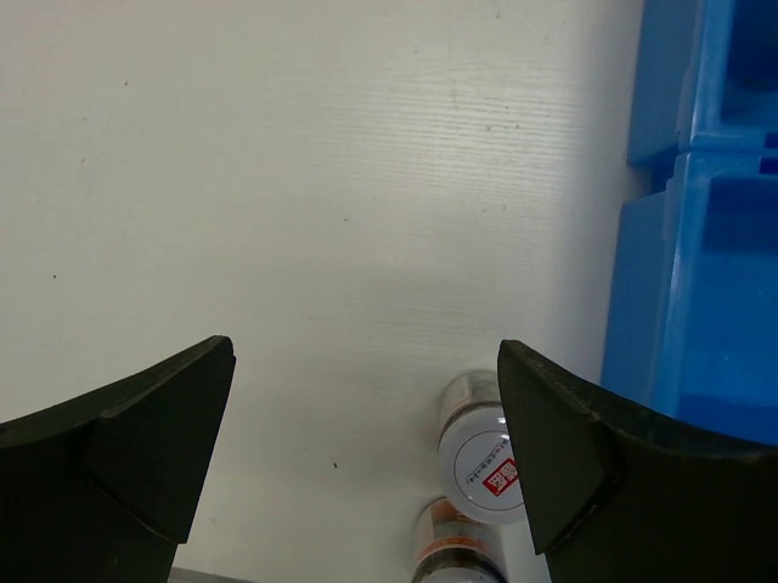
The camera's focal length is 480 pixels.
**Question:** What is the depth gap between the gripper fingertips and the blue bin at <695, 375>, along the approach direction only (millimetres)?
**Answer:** 80 mm

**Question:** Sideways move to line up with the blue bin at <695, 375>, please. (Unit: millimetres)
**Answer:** right: 217 mm

